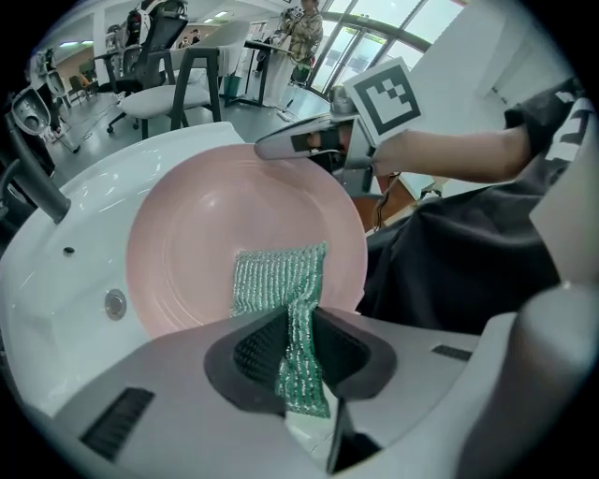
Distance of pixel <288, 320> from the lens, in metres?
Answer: Approximately 0.097 m
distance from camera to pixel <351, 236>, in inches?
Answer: Approximately 6.3 in
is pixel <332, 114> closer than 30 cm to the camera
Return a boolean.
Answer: True
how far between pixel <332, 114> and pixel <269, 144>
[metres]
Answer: Approximately 0.078 m
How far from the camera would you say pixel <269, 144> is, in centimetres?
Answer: Approximately 14.6 cm
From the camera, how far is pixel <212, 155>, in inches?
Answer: Approximately 5.7 in
